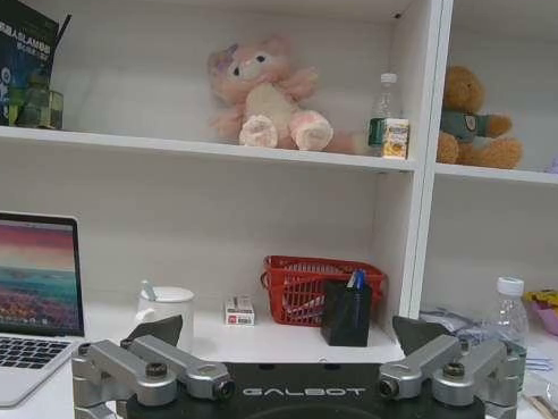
The actual distance between the red basket at (318, 287) and pixel (366, 286) is close to 9.7 cm.
The depth of the red basket at (318, 287) is 88.1 cm.
The depth of pixel (366, 286) is 84.3 cm.
The estimated depth of pixel (177, 81) from the camera is 101.2 cm.
In the real scene, pixel (396, 206) and pixel (444, 251) are separated by 26.4 cm, point to point.
The z-distance from the camera to pixel (35, 391) is 53.6 cm.
